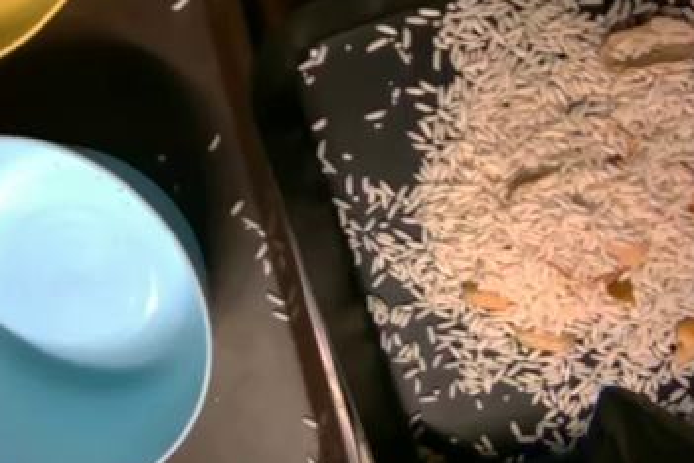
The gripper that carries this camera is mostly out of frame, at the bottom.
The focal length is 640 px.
Query: left or right of the jaws: the light-blue bowl located at (24, 276)
Result: left
Query: The light-blue bowl located at (24, 276): how far in front of the fingers, along the direction the hand points? (Unit: centimetres) Leave out the unit.
Result: 13.7
